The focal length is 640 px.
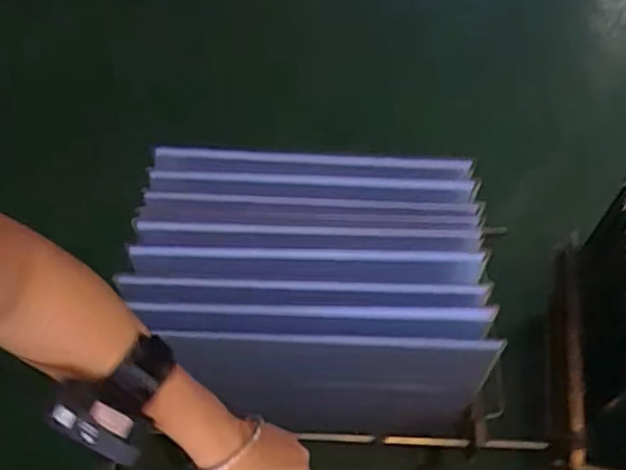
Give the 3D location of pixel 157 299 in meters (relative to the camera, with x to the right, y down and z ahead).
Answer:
(-0.188, 0.078, 0.771)

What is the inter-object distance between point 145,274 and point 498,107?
1.30 meters

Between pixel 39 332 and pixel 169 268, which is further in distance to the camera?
pixel 169 268

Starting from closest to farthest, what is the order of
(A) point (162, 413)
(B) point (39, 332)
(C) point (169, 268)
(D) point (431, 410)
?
1. (B) point (39, 332)
2. (A) point (162, 413)
3. (C) point (169, 268)
4. (D) point (431, 410)

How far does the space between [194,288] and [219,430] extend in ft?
1.06

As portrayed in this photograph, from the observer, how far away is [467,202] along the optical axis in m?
0.91

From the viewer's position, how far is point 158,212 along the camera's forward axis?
2.802ft

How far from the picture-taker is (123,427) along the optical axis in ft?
1.39

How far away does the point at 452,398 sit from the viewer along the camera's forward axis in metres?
0.88

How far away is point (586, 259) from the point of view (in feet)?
3.39

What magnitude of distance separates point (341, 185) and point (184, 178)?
0.22 meters

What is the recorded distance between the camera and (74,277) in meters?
0.43

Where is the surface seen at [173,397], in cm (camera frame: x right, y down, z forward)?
(-10.5, 12.2, 47.9)

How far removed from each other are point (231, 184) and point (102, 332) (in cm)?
46.6

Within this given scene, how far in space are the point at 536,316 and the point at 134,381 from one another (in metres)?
0.82

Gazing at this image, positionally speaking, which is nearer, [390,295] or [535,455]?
[390,295]

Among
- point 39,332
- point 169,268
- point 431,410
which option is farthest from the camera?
point 431,410

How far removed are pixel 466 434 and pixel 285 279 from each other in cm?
34.4

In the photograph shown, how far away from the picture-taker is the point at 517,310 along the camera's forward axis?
1151 millimetres

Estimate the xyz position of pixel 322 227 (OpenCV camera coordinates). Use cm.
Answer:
(1.2, -1.0, 86.2)

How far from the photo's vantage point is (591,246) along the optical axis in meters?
1.02

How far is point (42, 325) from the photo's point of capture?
0.42 metres
